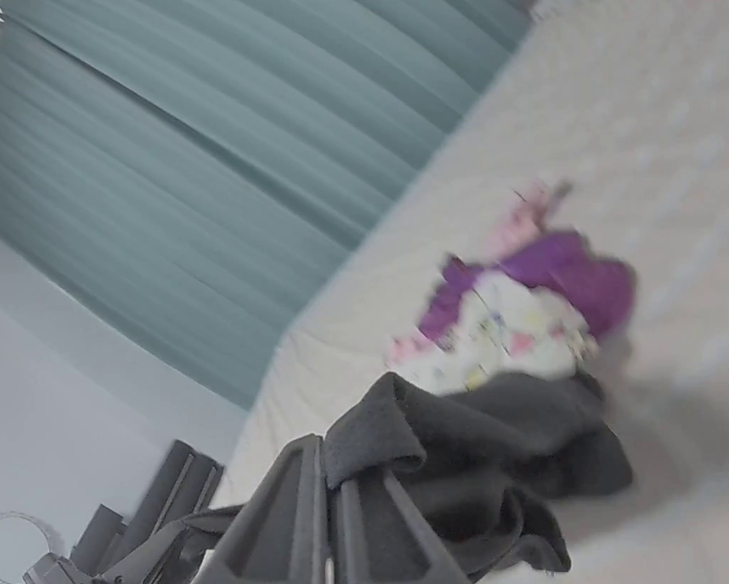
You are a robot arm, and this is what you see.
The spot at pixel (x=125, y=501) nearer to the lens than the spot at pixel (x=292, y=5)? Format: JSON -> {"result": false}
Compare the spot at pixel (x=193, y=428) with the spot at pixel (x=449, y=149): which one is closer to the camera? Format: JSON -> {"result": "spot at pixel (x=449, y=149)"}
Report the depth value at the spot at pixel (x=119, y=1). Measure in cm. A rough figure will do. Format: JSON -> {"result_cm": 111}
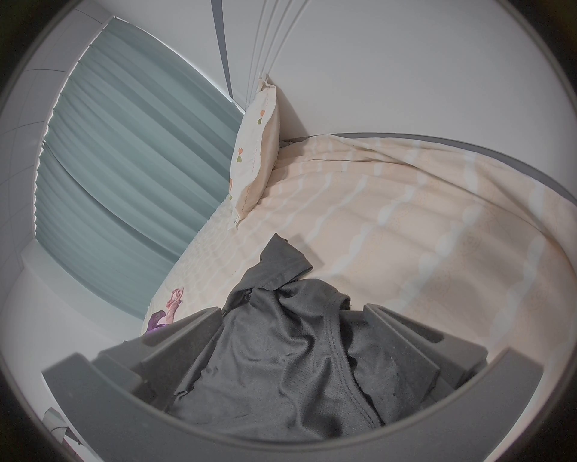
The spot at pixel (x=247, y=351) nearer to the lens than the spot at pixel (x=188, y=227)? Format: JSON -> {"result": true}
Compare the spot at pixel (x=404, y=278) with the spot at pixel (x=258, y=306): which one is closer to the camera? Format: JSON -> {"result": "spot at pixel (x=404, y=278)"}
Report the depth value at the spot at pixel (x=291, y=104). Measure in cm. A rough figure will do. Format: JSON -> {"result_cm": 35}
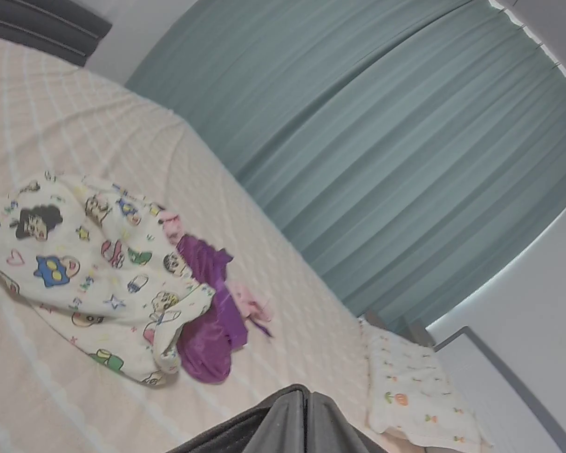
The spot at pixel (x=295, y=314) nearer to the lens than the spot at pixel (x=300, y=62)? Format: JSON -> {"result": true}
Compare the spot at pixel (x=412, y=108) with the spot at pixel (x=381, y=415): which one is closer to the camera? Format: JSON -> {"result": "spot at pixel (x=381, y=415)"}
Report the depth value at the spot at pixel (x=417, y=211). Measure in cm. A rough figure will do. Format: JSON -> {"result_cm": 138}
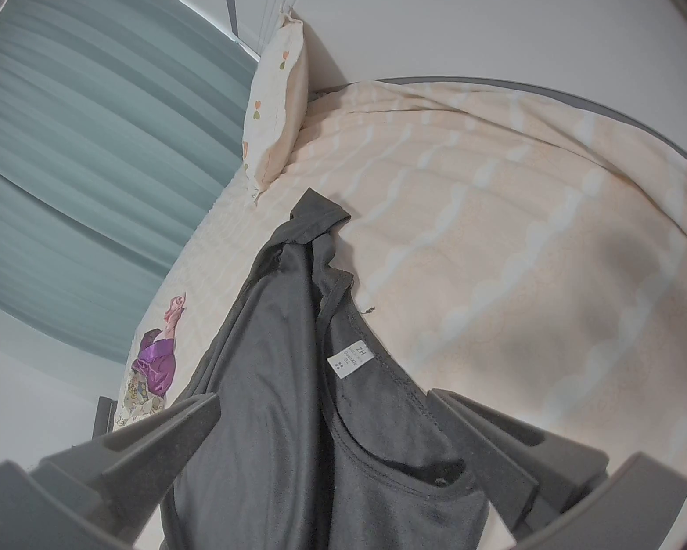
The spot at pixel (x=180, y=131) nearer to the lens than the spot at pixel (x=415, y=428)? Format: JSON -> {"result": false}
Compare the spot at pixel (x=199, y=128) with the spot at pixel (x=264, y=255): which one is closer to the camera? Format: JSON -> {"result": "spot at pixel (x=264, y=255)"}
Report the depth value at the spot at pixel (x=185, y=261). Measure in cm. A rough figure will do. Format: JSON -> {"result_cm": 88}
